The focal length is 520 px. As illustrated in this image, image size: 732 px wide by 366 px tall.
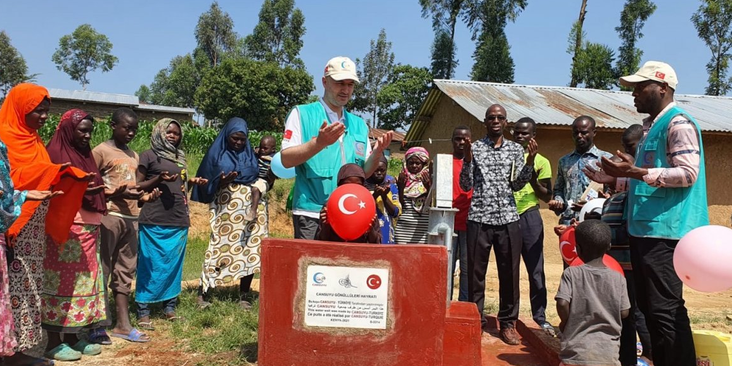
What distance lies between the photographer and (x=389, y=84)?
35576 millimetres

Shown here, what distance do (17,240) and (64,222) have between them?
12.8 inches

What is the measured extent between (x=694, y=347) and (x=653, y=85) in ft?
5.29

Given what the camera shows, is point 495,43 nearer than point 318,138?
No

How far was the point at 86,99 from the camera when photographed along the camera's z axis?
30405 mm

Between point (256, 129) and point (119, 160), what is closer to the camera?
point (119, 160)

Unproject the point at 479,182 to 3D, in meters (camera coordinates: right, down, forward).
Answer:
(0.99, -0.01, 4.50)

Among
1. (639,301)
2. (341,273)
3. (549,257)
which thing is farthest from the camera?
(549,257)

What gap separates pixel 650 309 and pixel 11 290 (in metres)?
4.06

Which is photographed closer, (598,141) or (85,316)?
(85,316)

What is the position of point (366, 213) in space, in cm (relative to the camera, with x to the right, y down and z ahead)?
(0, 17, 285)

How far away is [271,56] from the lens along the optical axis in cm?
3989

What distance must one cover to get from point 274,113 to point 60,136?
26521 mm

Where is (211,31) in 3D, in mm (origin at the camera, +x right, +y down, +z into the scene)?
(-14137, -13911, 47246)

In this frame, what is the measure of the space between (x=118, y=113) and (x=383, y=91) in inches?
1184

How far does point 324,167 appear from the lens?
11.3 ft

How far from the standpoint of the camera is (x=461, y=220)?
16.5 feet

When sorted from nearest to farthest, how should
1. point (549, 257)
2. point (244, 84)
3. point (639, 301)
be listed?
point (639, 301) < point (549, 257) < point (244, 84)

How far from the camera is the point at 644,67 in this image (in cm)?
332

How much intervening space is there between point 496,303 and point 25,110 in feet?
17.0

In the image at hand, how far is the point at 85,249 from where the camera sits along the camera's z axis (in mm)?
4002

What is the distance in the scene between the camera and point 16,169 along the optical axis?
344cm

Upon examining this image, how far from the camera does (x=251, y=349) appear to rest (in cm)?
418
